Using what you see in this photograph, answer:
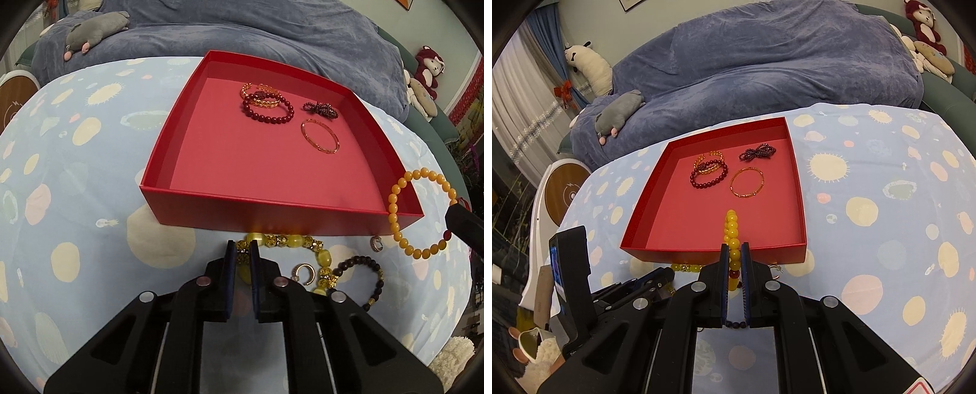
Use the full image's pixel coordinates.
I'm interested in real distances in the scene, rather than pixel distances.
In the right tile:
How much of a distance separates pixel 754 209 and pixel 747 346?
0.574ft

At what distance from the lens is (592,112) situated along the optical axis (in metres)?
0.970

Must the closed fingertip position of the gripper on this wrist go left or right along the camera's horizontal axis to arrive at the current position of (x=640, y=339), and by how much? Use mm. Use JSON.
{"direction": "left", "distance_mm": 36}

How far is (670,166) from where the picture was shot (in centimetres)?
36.5

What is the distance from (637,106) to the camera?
106.0 cm

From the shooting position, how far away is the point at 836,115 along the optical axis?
34.0 centimetres

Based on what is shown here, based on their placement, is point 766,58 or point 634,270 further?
point 766,58

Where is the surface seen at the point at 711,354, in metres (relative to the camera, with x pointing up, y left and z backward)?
(-0.165, 0.027, -0.157)

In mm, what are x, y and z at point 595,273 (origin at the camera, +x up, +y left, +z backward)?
(-136, 273, -274)

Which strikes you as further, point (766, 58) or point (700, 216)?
point (766, 58)

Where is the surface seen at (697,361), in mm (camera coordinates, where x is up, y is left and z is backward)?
(-177, 42, -153)

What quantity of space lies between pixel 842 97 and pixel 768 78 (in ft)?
1.144

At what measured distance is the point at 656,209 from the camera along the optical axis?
1.029 feet

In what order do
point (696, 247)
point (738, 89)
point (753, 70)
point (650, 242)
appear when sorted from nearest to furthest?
point (696, 247) < point (650, 242) < point (738, 89) < point (753, 70)

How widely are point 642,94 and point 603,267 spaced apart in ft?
4.687

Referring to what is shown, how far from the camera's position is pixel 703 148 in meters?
0.371

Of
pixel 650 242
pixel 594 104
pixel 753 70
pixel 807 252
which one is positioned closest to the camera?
pixel 807 252

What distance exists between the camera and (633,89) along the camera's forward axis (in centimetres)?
116.9

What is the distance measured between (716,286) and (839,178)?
24.1cm

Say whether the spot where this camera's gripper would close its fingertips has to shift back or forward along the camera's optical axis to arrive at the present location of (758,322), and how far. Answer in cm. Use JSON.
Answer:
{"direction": "back", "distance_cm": 6.2}

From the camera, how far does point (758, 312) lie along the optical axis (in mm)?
68

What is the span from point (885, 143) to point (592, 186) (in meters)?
0.818

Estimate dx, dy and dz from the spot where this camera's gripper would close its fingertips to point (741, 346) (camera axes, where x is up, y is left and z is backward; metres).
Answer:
(-0.114, -0.006, -0.026)

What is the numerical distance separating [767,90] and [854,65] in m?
0.508

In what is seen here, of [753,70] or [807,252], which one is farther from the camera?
[753,70]

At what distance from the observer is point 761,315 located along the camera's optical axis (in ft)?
0.217

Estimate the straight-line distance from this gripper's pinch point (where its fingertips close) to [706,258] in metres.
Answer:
0.083
